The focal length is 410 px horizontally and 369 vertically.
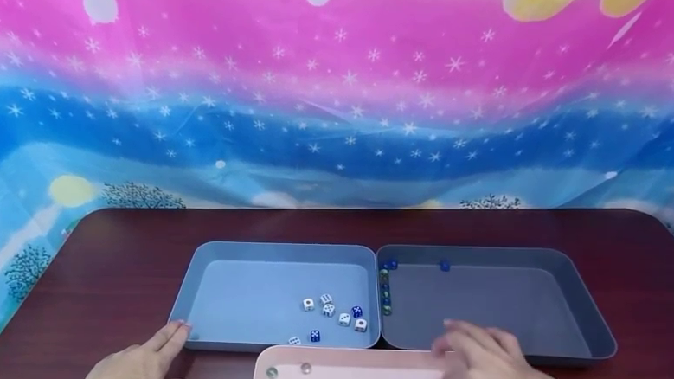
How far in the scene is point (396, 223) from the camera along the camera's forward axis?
78.2 cm

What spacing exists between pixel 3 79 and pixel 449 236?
0.764 metres

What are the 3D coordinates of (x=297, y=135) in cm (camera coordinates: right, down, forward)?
(-5.6, -8.3, 58.3)

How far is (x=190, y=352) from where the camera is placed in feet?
1.633

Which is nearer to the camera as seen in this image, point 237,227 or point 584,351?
point 584,351

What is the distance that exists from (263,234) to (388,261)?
10.17 inches

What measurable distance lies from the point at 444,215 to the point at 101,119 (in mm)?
600

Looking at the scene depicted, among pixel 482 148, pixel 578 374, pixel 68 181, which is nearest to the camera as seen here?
pixel 578 374

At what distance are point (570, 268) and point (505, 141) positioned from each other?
0.218 metres

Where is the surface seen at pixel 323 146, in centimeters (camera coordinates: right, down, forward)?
(-2.0, -6.8, 59.4)

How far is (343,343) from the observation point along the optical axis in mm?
506

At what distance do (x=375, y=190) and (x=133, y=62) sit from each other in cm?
40.7

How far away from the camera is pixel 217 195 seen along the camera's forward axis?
69.5 cm

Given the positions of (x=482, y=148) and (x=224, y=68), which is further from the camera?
(x=482, y=148)

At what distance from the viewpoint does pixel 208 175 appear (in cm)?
64.1

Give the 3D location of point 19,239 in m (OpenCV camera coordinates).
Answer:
(-0.463, 0.079, 0.550)

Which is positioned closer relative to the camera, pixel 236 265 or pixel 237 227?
pixel 236 265

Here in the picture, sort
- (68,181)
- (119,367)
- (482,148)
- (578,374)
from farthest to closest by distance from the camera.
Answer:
(68,181), (482,148), (578,374), (119,367)

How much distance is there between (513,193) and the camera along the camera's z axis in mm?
733

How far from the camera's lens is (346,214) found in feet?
2.561

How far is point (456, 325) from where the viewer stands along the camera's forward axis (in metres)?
0.402

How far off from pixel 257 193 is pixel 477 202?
386mm

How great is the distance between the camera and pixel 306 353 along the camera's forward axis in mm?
473
